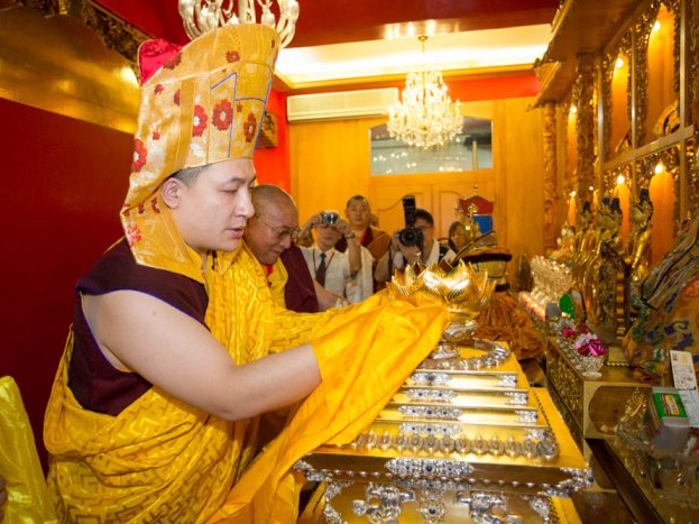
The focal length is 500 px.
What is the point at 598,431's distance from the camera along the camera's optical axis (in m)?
2.28

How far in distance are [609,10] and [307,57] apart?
4.67 m

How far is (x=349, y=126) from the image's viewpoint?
27.8ft

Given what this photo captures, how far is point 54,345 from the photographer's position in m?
3.19

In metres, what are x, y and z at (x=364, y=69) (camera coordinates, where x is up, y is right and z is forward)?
(3.17, 0.24, 8.15)

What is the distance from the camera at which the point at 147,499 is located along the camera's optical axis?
118 cm

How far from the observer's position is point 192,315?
1.07m

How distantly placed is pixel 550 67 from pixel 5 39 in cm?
546

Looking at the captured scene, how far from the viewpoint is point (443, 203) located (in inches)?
325

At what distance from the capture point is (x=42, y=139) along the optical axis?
3.13 meters

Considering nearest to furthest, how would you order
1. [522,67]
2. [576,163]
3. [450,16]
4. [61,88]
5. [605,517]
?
[605,517]
[61,88]
[450,16]
[576,163]
[522,67]

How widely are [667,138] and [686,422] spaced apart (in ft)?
7.76

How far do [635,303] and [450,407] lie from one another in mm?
1921

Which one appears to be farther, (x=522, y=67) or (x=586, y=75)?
(x=522, y=67)

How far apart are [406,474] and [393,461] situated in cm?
3

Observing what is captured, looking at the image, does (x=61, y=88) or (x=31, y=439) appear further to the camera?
(x=61, y=88)

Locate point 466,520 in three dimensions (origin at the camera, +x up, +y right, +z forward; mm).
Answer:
(-540, 244, 1042)

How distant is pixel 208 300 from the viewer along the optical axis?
1338 millimetres

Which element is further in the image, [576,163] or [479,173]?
[479,173]

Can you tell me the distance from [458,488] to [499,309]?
3780 mm

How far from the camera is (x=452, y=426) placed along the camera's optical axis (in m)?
1.02

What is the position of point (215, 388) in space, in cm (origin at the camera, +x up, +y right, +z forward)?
(-26, -27, 100)

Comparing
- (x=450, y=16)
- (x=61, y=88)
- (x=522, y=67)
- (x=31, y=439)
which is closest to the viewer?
(x=31, y=439)
